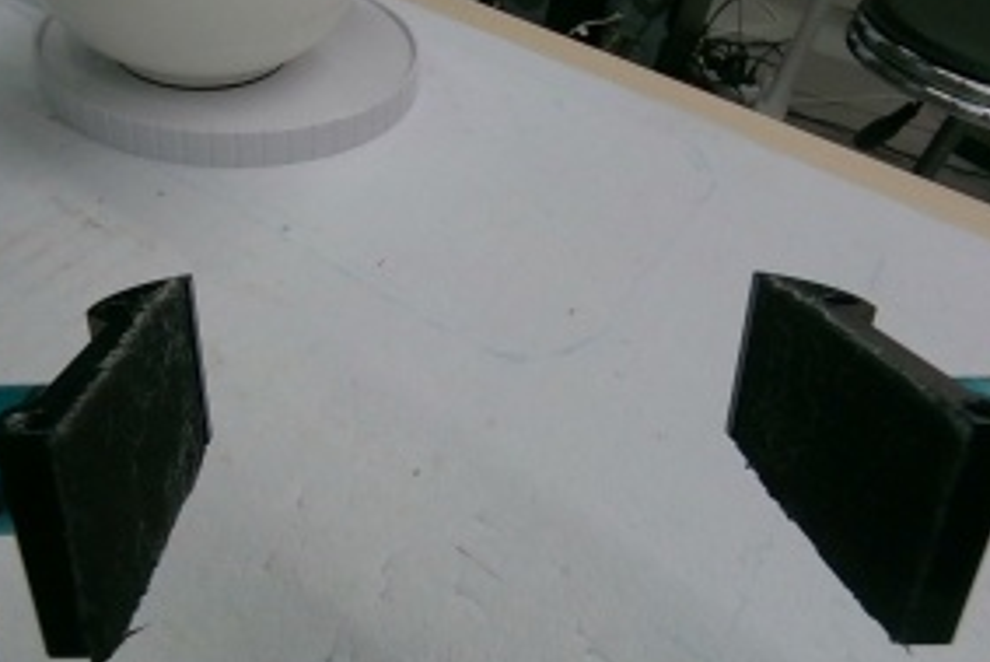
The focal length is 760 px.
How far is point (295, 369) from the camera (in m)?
0.227
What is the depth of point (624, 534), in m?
0.199
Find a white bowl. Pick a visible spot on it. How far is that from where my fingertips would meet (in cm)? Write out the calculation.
Where the fingertips would meet: at (468, 407), depth ≈ 11.2 cm
White bowl: at (201, 12), depth ≈ 26.5 cm
Ahead = object depth - fingertip depth = 26.5 - 11.2 = 15.3 cm
Right of the fingertips ≈ -8.2 cm
Down from the fingertips ≈ -12.9 cm
Total distance = sqrt(ahead^2 + right^2 + down^2) = sqrt(15.3^2 + (-8.2)^2 + (-12.9)^2) = 21.6 cm
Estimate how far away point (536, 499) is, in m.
0.204
